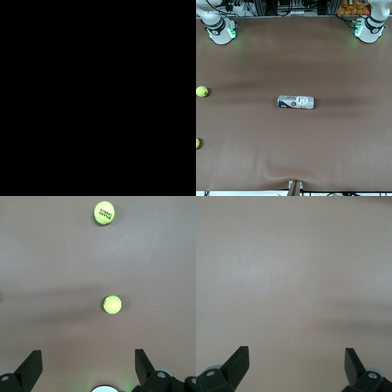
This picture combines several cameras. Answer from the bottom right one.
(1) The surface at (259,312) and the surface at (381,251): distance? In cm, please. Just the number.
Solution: 52.7
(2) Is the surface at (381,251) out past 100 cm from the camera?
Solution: No
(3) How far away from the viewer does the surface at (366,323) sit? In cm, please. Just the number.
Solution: 61.6
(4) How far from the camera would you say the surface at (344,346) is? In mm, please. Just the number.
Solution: 626
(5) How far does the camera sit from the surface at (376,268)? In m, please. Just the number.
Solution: 0.605
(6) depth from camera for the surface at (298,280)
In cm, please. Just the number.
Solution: 63.2
